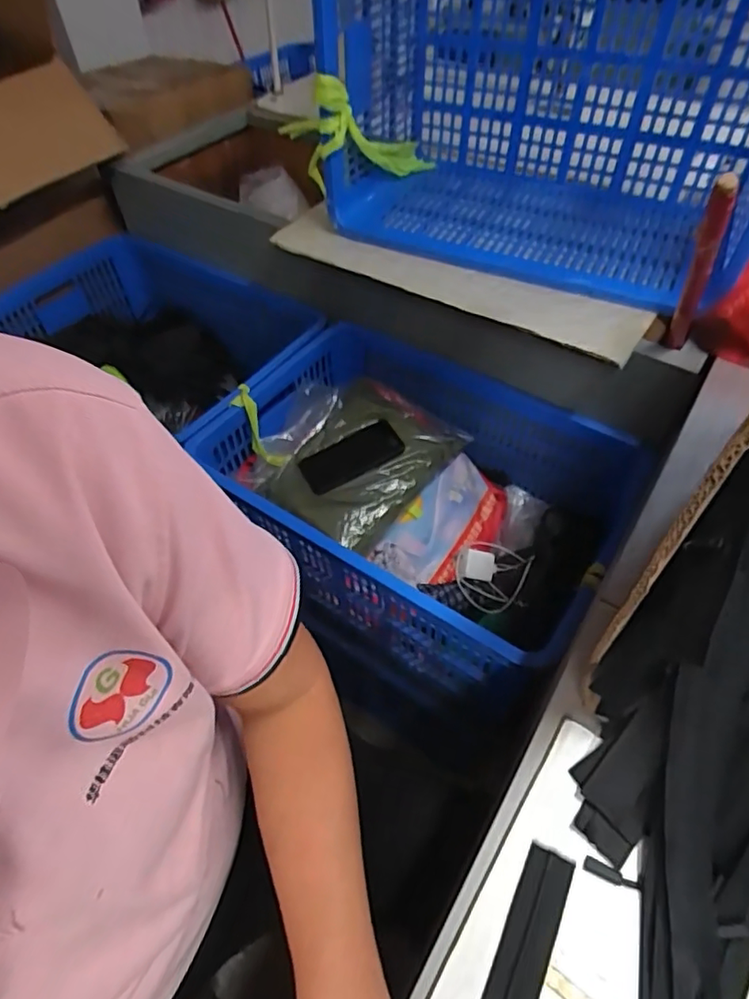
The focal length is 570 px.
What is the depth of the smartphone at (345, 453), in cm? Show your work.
Opposite edges: (305, 482), (397, 434)
Physical span parallel to the image plane ≈ 17.5 cm
Span in the image = √((397 − 305)² + (482 − 434)²) = 104 px
Distance from the camera = focal length × physical span / span in the image = 570 × 17.5 / 104 = 95.9 cm
